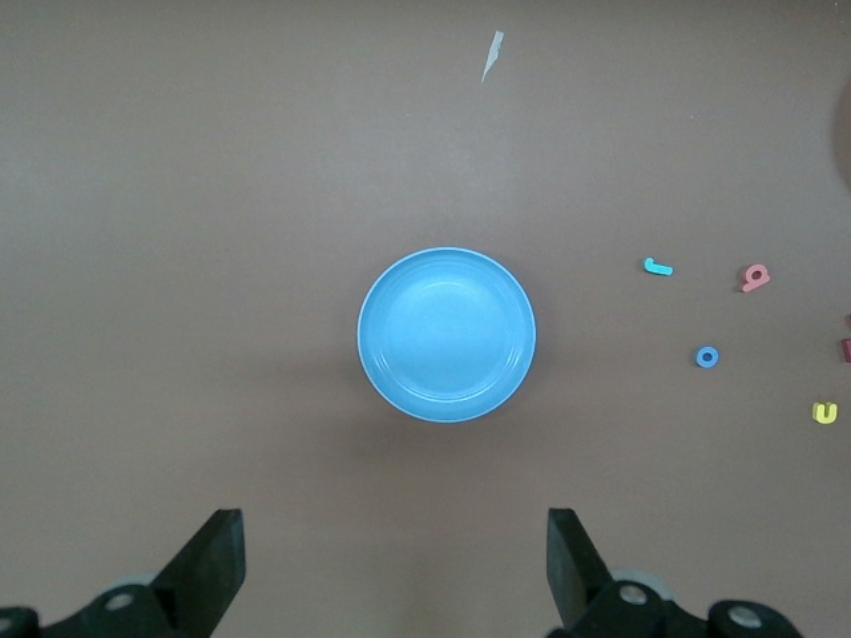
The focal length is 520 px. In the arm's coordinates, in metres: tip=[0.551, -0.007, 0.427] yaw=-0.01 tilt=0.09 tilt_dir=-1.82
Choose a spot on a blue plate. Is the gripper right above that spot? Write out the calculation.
Blue plate: pixel (447, 319)
Where the gripper would land: (428, 312)
Gap right in the image: about 0.021 m
Gap up in the image: about -0.009 m
Image right, in the arm's axes = (cos(yaw), sin(yaw)) = (cos(-0.01), sin(-0.01)) = (1.000, -0.010)
Image up, in the arm's axes = (-sin(yaw), cos(yaw)) = (0.010, 1.000)
Move = gap right * image right + gap up * image up = 0.021 * (1.000, -0.010) + (-0.009) * (0.010, 1.000) = (0.021, -0.009) m
Target = tip + move = (0.551, -0.007) + (0.021, -0.009) = (0.572, -0.016) m
Distance to move = sqrt(0.021^2 + (-0.009)^2) = 0.023 m
Lined up (within 0.02 m)? 0.023 >= 0.02, so no
